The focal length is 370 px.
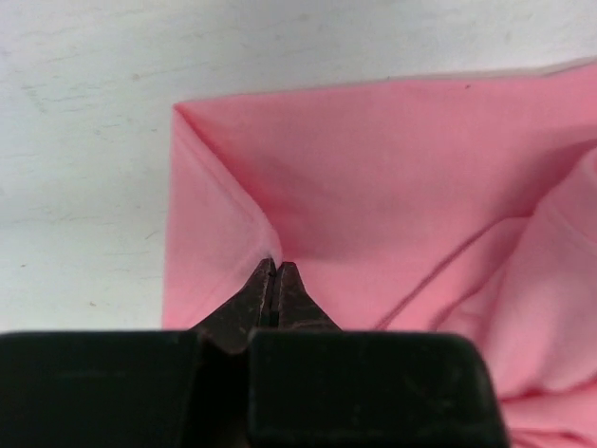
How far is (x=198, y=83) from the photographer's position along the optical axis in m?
0.143

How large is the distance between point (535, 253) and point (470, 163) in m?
0.038

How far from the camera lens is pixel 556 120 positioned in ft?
0.406

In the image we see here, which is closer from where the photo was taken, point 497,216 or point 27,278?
point 497,216

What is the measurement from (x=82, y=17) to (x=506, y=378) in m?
0.215

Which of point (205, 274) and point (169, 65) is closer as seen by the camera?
point (169, 65)

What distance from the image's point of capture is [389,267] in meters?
0.164

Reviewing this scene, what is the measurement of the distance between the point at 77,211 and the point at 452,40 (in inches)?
7.30

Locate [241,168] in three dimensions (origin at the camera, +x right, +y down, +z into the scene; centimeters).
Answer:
(-2.4, -2.3, 15.7)

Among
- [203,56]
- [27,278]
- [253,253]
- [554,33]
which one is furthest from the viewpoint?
[27,278]

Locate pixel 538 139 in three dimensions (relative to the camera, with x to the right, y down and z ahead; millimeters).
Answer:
(82, -29, 128)

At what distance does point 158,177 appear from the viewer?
16.8 cm

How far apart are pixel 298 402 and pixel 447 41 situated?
0.409 feet

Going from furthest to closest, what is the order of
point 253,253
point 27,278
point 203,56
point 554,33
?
point 27,278 > point 253,253 > point 203,56 > point 554,33

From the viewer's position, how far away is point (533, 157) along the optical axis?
13.1 centimetres

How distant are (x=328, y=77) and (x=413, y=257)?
8.1 centimetres

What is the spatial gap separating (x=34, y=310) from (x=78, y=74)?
172 millimetres

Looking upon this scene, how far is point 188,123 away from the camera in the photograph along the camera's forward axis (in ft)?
0.501

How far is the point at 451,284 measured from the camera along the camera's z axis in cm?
16.0

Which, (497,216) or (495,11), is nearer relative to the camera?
(495,11)

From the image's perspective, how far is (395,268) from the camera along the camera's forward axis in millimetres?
163

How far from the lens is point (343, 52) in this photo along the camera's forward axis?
12.8 centimetres

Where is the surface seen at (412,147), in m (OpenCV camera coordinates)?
(0.042, -0.028, 0.138)
